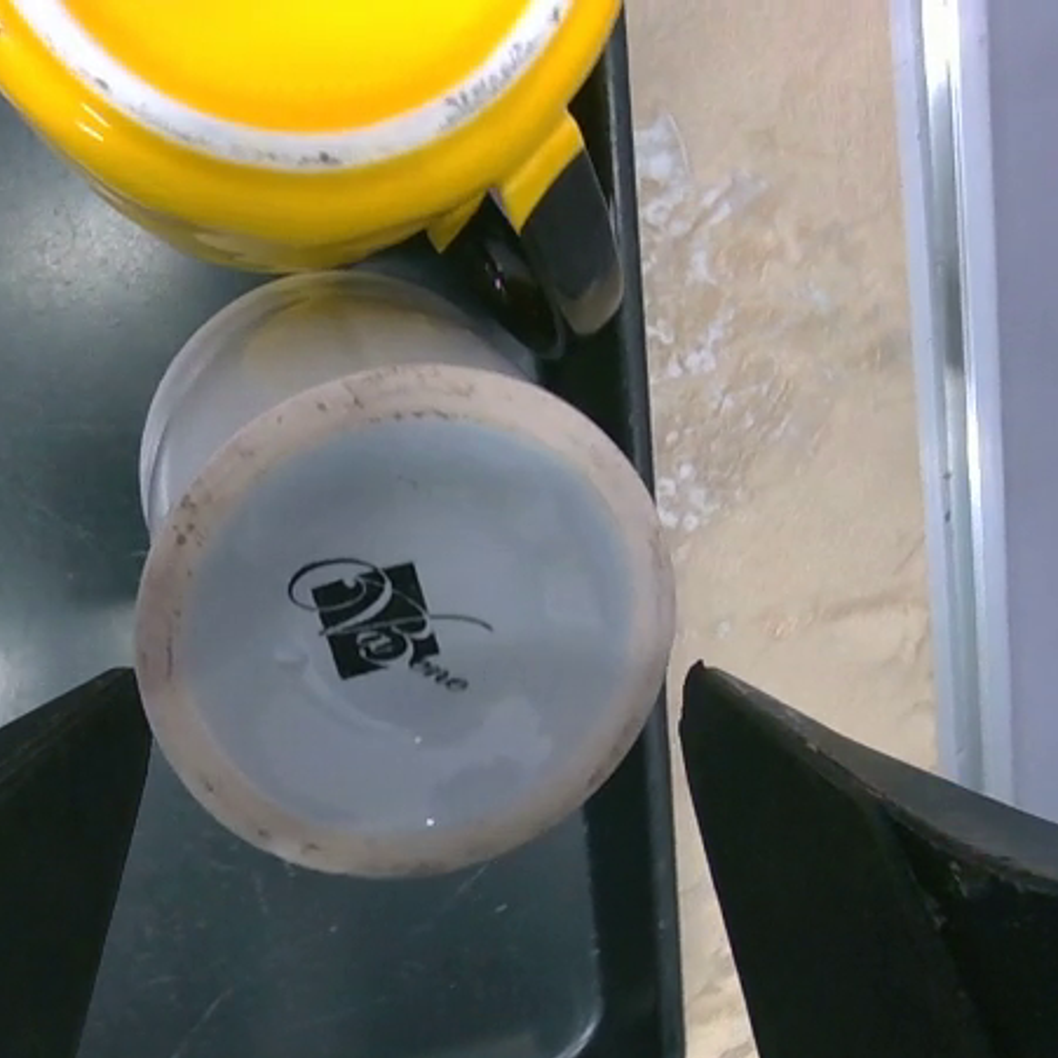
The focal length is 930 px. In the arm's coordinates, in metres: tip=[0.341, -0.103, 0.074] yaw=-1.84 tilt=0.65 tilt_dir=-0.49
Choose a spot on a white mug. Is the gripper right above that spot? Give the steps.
White mug: at (407, 597)
Where the gripper would land: (413, 688)
Offset right in the picture: about -0.005 m
Offset up in the picture: about 0.022 m
Picture right, in the arm's axes = (cos(yaw), sin(yaw)) = (cos(-1.84), sin(-1.84)) = (-0.266, -0.964)
Picture up, in the arm's axes = (-sin(yaw), cos(yaw)) = (0.964, -0.266)
Move = offset right * picture right + offset up * picture up = -0.005 * (-0.266, -0.964) + 0.022 * (0.964, -0.266) = (0.023, -0.001) m
Target = tip + move = (0.341, -0.103) + (0.023, -0.001) = (0.364, -0.104) m
Distance to move = sqrt(0.023^2 + (-0.001)^2) = 0.023 m
Lined up (within 0.02 m)? 0.023 >= 0.02, so no
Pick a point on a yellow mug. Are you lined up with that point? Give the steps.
Yellow mug: at (275, 134)
Where the gripper would land: (413, 688)
Offset right in the picture: about -0.020 m
Offset up in the picture: about 0.075 m
Picture right, in the arm's axes = (cos(yaw), sin(yaw)) = (cos(-1.84), sin(-1.84)) = (-0.266, -0.964)
Picture up, in the arm's axes = (-sin(yaw), cos(yaw)) = (0.964, -0.266)
Move = offset right * picture right + offset up * picture up = -0.020 * (-0.266, -0.964) + 0.075 * (0.964, -0.266) = (0.078, -0.001) m
Target = tip + move = (0.341, -0.103) + (0.078, -0.001) = (0.419, -0.104) m
Distance to move = sqrt(0.078^2 + (-0.001)^2) = 0.078 m
Lined up (within 0.02 m)? 0.078 >= 0.02, so no
